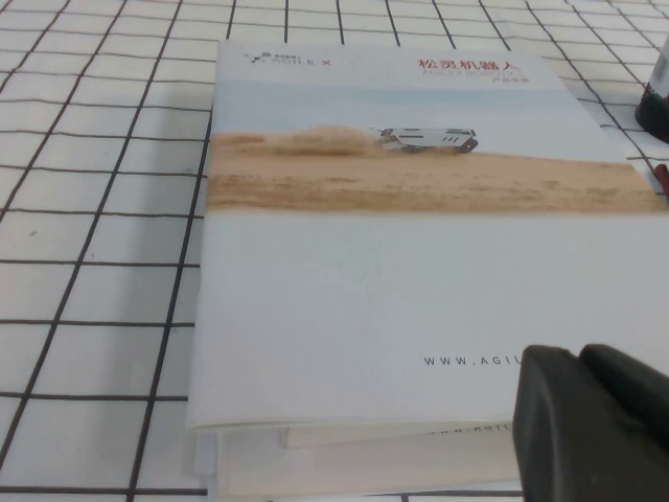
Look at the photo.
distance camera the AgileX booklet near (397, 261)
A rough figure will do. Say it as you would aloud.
Twenty-six centimetres

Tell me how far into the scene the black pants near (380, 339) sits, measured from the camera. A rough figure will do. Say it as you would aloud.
Black pants not found

